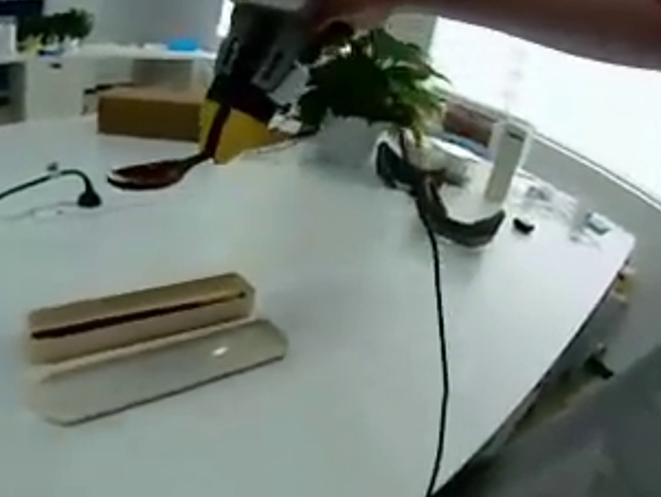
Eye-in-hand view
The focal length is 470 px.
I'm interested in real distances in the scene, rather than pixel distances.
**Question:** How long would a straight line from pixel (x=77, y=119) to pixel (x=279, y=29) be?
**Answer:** 99.4 cm

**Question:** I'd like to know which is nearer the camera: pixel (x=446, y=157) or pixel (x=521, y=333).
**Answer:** pixel (x=521, y=333)

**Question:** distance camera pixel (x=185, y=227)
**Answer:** 64.3 cm

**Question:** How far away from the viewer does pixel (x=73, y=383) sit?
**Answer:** 33.4 cm

